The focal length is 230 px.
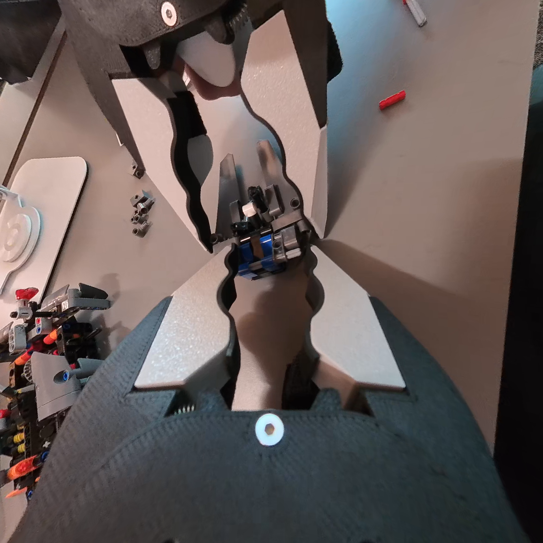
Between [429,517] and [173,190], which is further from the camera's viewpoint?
[173,190]

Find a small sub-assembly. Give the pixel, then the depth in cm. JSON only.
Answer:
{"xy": [265, 234], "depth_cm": 15.0}

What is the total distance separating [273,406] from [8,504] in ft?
0.92

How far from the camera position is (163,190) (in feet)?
0.44

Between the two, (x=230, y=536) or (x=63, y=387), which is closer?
(x=230, y=536)

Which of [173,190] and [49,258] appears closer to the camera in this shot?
[173,190]

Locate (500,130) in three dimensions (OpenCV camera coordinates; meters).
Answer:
(0.129, -0.079, 0.128)

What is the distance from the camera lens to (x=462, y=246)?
0.405 ft

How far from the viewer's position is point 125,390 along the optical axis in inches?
2.37

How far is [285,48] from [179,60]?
6.7 cm

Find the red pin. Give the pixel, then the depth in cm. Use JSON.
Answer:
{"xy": [392, 100], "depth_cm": 15.0}

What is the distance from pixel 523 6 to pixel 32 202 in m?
0.49

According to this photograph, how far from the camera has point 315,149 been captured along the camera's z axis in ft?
0.35

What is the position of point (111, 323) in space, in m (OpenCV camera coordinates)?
(-0.145, 0.048, 0.206)

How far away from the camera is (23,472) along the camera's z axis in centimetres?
14.1

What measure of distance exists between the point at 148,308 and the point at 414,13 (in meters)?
0.29

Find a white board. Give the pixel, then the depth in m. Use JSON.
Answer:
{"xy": [47, 211], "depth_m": 0.280}

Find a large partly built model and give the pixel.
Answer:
(43, 352)

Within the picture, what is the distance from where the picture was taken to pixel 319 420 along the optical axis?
5.0 centimetres

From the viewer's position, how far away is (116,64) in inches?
3.89

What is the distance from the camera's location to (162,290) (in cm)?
19.3
